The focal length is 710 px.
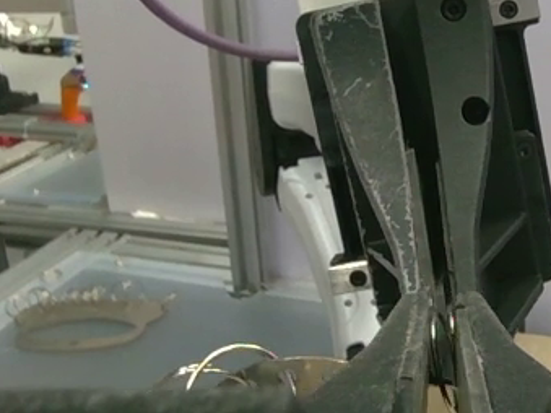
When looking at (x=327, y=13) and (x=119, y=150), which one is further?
(x=119, y=150)

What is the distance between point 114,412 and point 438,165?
0.544 feet

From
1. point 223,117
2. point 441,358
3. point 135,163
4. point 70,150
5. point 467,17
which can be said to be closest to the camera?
point 441,358

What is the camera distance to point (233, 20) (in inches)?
28.02

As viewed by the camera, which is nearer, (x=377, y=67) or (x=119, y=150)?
(x=377, y=67)

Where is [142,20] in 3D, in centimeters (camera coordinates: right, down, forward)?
(-16.3, -23.7, 94.3)

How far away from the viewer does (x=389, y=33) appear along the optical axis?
0.210 meters

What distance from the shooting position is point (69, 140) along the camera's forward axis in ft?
4.831

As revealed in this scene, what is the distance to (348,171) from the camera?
20.6 cm

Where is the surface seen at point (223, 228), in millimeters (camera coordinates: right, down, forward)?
(-63, 28, 994)

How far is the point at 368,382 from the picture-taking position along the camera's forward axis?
92mm

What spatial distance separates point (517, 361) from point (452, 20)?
13.1cm

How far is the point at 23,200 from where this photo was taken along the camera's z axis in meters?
1.238

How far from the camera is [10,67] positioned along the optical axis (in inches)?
67.26

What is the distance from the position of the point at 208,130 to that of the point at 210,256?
161 mm

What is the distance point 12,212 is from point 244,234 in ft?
1.773

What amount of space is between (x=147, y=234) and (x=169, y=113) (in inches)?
6.80

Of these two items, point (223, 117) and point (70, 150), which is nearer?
point (223, 117)

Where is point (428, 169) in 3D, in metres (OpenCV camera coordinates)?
(0.043, -0.010, 0.195)

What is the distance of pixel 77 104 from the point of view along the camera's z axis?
153.6 cm

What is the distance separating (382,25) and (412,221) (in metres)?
0.065

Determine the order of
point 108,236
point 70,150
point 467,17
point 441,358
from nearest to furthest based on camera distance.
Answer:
point 441,358
point 467,17
point 108,236
point 70,150

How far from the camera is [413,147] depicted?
0.200 metres
